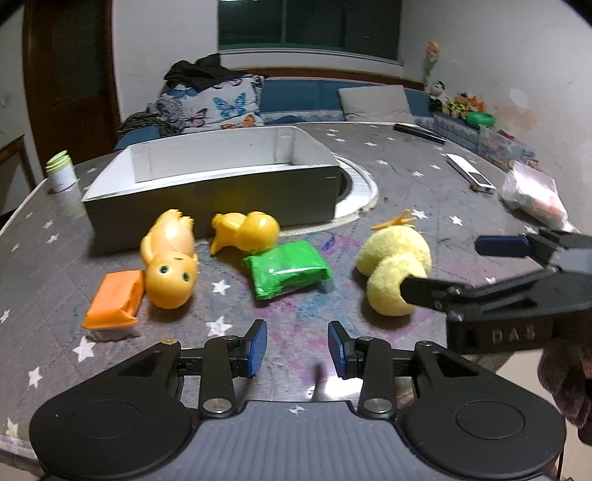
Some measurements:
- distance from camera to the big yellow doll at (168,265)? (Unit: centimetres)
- 18.8cm
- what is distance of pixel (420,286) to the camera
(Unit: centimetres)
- 15.2cm
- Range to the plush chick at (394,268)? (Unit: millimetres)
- 196mm
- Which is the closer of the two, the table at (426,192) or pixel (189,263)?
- pixel (189,263)
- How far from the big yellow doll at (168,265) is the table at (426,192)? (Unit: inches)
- 14.9in
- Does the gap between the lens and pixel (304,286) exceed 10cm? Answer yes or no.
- yes
